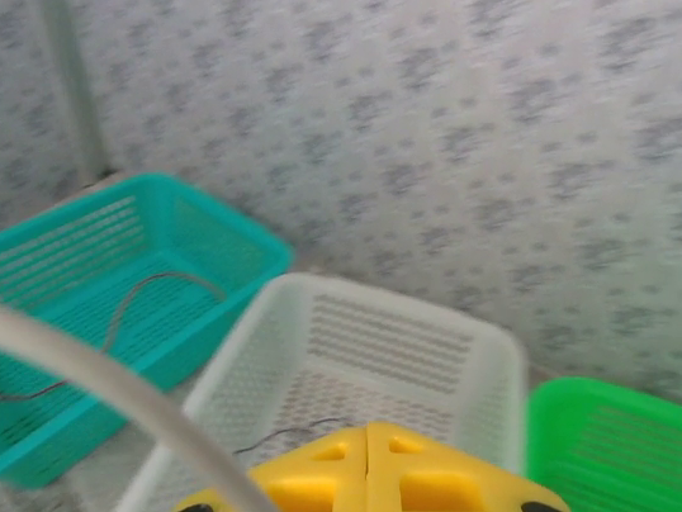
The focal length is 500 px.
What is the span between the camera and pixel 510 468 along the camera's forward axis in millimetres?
373

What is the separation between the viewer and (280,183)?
2.241 feet

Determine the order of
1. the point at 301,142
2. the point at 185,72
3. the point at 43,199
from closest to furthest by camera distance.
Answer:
1. the point at 301,142
2. the point at 185,72
3. the point at 43,199

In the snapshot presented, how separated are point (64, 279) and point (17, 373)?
4.74 inches

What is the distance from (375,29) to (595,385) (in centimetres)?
40.5

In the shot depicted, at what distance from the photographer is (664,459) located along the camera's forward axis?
447 millimetres

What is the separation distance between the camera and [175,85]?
2.261 ft

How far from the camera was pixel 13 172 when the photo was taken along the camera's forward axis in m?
0.763

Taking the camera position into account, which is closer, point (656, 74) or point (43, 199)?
point (656, 74)

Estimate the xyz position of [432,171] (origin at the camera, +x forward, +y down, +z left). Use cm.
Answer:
(54.9, -9.4, -10.2)

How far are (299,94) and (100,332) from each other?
36.0 centimetres

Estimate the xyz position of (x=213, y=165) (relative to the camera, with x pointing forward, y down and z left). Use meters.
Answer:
(0.737, -0.133, 0.187)

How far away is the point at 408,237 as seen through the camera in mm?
617

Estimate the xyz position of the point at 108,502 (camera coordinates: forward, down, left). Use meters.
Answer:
(0.438, 0.217, 0.205)

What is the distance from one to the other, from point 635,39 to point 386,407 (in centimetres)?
40.7

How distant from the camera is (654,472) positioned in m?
0.455

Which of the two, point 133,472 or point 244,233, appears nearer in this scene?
point 133,472

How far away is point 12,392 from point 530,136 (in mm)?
578

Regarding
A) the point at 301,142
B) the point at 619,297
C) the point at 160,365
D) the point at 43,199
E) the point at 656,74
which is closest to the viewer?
the point at 656,74

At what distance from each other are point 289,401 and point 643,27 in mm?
465

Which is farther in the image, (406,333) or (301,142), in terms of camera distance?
(301,142)

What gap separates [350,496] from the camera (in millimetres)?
65

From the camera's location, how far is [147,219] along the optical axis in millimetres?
662
